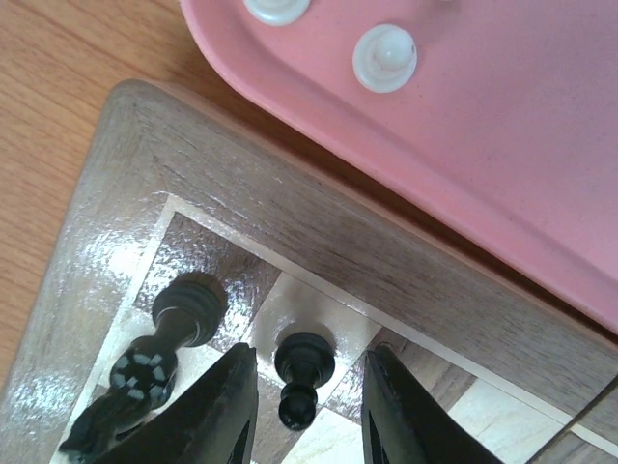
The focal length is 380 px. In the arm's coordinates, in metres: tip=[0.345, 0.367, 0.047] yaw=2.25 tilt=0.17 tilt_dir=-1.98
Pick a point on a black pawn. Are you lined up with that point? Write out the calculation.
Black pawn: at (305, 357)
Spot straight below the gripper: (313, 365)
Error right in the picture ≈ -0.002 m
Error up in the picture ≈ 0.003 m
Picture right, in the arm's axes = (cos(yaw), sin(yaw)) = (cos(2.25), sin(2.25)) = (-0.628, 0.778)
Picture up, in the arm's axes = (-sin(yaw), cos(yaw)) = (-0.778, -0.628)
Move = error right · picture right + error up · picture up = -0.002 · (-0.628, 0.778) + 0.003 · (-0.778, -0.628) = (-0.001, -0.003) m
Goal = tip + move = (0.345, 0.367) + (-0.001, -0.003) = (0.344, 0.364) m
Distance to move = √((-0.001)² + (-0.003)²) = 0.003 m
Lined up (within 0.02 m)? 0.003 < 0.02, so yes
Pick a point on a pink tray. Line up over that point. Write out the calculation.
Pink tray: at (496, 139)
Spot straight below the gripper: (313, 365)
Error right in the picture ≈ 0.048 m
Error up in the picture ≈ 0.054 m
Picture right, in the arm's axes = (cos(yaw), sin(yaw)) = (cos(2.25), sin(2.25)) = (-0.628, 0.778)
Picture up, in the arm's axes = (-sin(yaw), cos(yaw)) = (-0.778, -0.628)
Move = error right · picture right + error up · picture up = 0.048 · (-0.628, 0.778) + 0.054 · (-0.778, -0.628) = (-0.072, 0.003) m
Goal = tip + move = (0.345, 0.367) + (-0.072, 0.003) = (0.273, 0.370) m
Distance to move = √((-0.072)² + 0.003²) = 0.072 m
Already lined up (within 0.02 m)? 0.072 ≥ 0.02, so no
